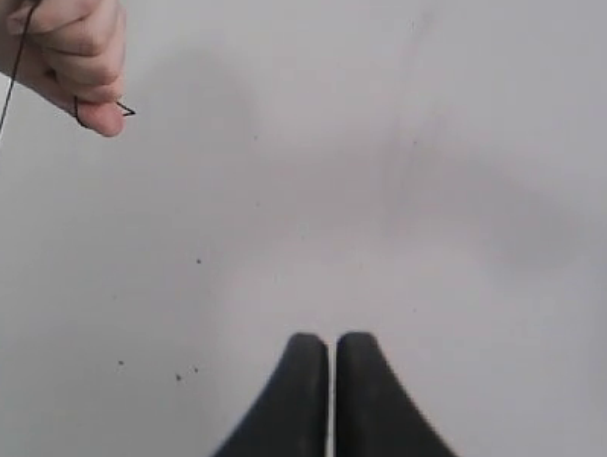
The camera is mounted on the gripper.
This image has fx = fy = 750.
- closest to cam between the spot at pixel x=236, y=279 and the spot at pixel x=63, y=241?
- The spot at pixel x=236, y=279.
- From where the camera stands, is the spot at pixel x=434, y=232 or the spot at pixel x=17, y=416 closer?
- The spot at pixel x=434, y=232.
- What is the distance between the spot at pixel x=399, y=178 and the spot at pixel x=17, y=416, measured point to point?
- The distance is about 24.8 in.
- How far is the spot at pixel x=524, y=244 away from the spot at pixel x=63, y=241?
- 26.5 in
